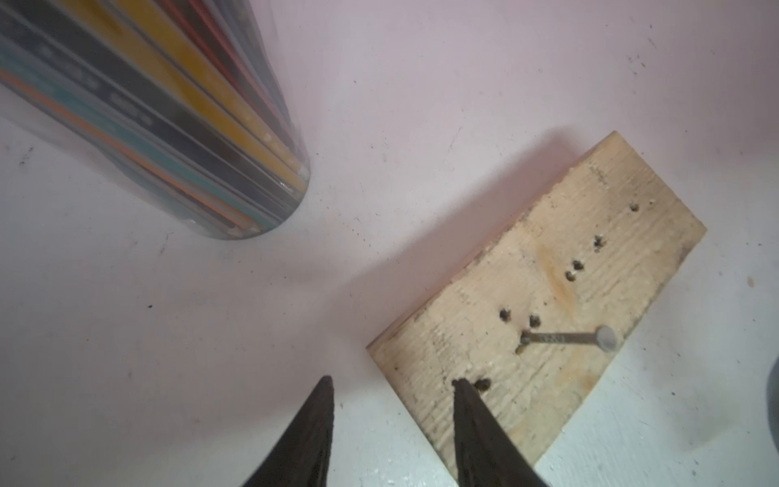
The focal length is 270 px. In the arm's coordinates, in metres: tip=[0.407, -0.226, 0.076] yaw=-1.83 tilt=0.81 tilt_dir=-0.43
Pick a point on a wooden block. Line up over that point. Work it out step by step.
Wooden block: at (610, 201)
Spot straight below the gripper: (381, 383)
Error right in the picture ≈ 0.136 m
Error up in the picture ≈ 0.088 m
Picture right, in the arm's axes = (cos(yaw), sin(yaw)) = (cos(-1.83), sin(-1.83)) = (-0.256, -0.967)
Picture up, in the arm's axes = (-sin(yaw), cos(yaw)) = (0.967, -0.256)
Move = error right × picture right + error up × picture up = 0.136 × (-0.256, -0.967) + 0.088 × (0.967, -0.256) = (0.050, -0.154) m
New position = tip + move = (0.407, -0.226) + (0.050, -0.154) = (0.457, -0.380) m
Length of the move = √(0.050² + (-0.154)²) = 0.162 m
Lined up already (within 0.02 m)? 0.162 ≥ 0.02, so no
